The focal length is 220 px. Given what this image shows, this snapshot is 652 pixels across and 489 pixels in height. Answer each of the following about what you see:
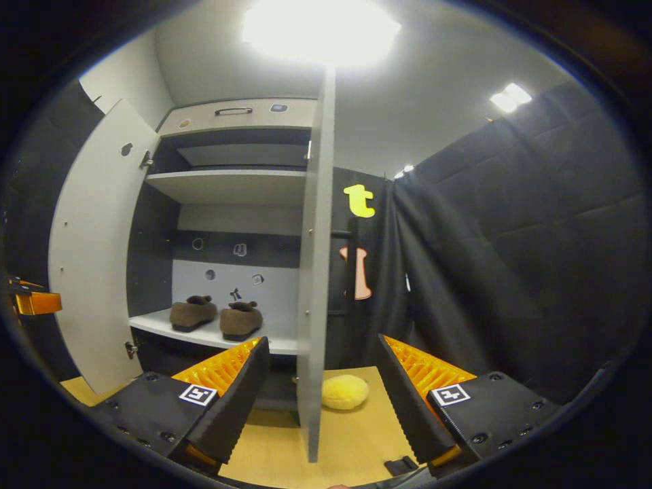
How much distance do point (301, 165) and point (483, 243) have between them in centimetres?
80.5

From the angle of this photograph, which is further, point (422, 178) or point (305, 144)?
point (422, 178)

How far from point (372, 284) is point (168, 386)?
1.21m

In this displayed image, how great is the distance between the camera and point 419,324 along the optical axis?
103.0cm

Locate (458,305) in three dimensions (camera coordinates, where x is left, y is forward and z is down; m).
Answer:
(-0.592, 0.807, 0.304)

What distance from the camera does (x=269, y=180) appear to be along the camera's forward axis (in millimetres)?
538

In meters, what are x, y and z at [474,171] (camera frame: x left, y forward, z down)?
(-0.698, 0.794, -0.395)

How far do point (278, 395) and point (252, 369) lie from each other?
1.655 feet

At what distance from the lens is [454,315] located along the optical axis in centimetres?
81.2

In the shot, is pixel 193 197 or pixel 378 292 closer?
pixel 193 197

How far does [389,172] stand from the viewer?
1.49 m

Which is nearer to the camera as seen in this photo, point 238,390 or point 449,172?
point 238,390

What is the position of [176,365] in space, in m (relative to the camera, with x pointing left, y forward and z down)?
(0.477, 0.466, 0.433)

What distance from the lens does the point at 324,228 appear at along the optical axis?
0.21 metres

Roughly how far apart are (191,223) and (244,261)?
27.3cm

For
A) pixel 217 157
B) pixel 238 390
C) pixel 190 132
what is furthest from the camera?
pixel 217 157

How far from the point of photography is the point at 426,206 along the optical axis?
1.14 metres

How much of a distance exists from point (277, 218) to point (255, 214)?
0.274 feet

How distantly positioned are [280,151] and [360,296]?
90.8cm

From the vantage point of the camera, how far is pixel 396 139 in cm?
137.7

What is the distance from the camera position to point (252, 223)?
73.8 cm

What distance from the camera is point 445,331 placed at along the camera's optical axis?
83.0 cm

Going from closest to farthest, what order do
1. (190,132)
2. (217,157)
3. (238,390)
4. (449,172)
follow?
(238,390) → (190,132) → (217,157) → (449,172)
